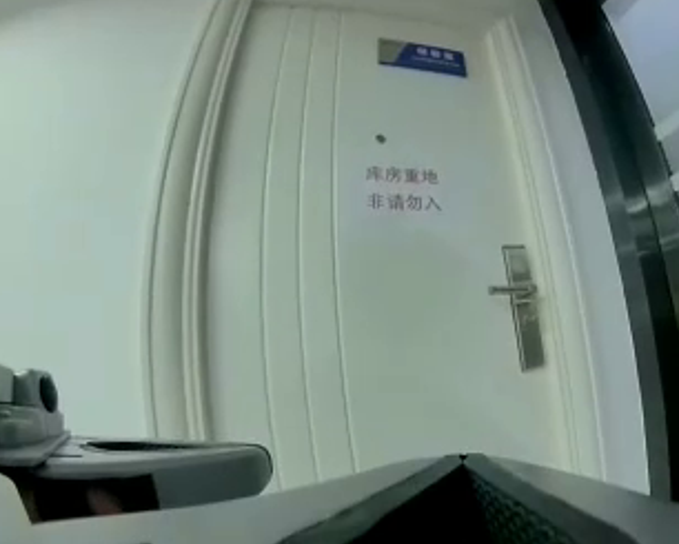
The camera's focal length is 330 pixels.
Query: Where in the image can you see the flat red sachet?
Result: I can't see the flat red sachet here.
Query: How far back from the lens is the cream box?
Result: I can't answer that: there isn't a cream box in the photo.
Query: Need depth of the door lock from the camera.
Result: The door lock lies at roughly 743 mm from the camera.
